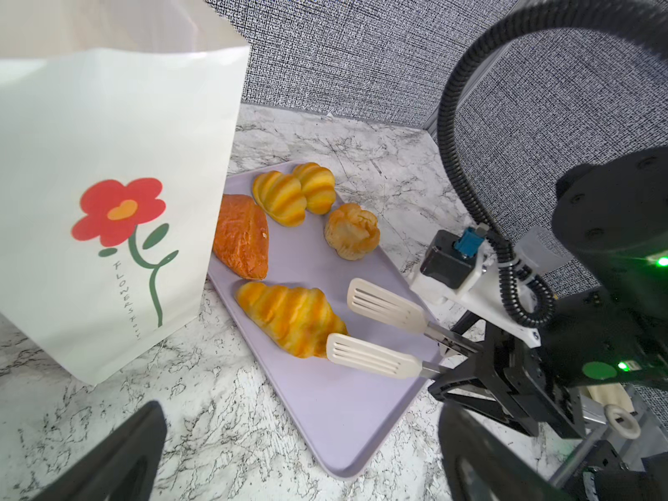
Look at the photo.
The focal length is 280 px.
(1) How far off is the golden croissant located at (289,316) from the hand's fingertips? No need to be exact. Reply in plain English.
Solution: The golden croissant located at (289,316) is 0.21 m away.
(2) Are you pointing at the ruffled round pastry located at (351,230) closely enough that the miss is under 0.05 m? (yes/no)
Solution: No.
(3) How far off are the gripper fingertips from the reddish-brown croissant located at (241,236)? No need to be exact. Reply in plain English.
Solution: Distance is 0.26 m.
(4) Approach-axis distance from fingertips to the ruffled round pastry located at (351,230), please. No need to be exact. Reply in plain English.
Solution: That'd be 0.32 m.
